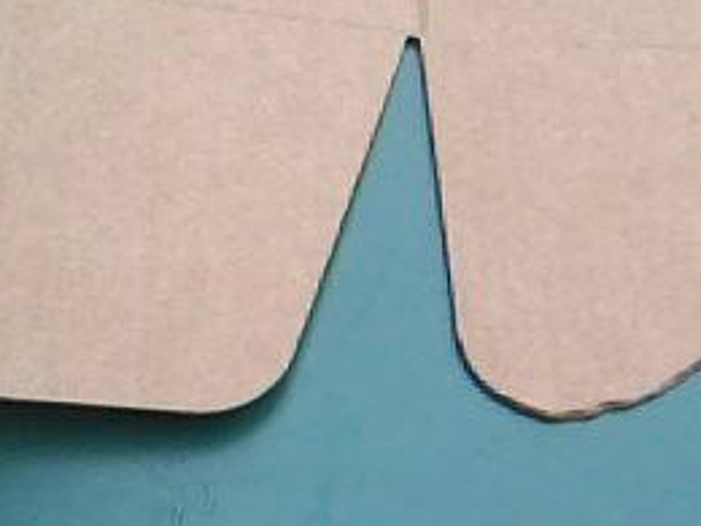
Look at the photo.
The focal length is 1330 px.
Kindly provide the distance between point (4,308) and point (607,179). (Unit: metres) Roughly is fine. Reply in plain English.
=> 0.13m or so.
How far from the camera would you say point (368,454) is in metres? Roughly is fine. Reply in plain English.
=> I'd say 0.25m.
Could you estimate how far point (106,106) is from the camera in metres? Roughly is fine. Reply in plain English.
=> Roughly 0.28m from the viewpoint.
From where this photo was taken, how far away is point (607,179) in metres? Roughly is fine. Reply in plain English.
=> Depth: 0.29m.
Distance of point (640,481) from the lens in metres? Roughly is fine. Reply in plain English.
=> Estimated at 0.26m.
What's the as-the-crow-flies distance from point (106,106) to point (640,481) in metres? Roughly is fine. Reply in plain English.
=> Roughly 0.13m.
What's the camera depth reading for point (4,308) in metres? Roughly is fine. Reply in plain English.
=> Depth: 0.25m.
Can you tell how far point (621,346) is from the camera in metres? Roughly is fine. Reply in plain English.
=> That's 0.27m.
